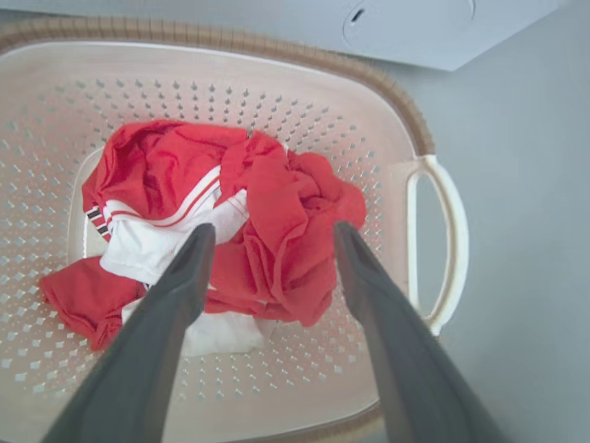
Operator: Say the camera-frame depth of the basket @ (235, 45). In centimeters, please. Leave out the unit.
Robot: 18.2
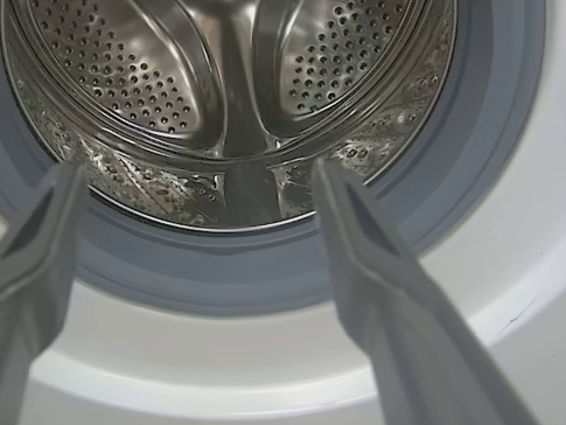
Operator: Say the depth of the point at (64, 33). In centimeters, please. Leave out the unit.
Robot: 67.2
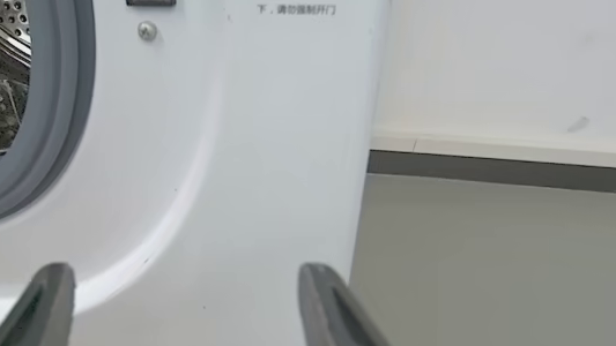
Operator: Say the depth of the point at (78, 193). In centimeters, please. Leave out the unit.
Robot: 31.9
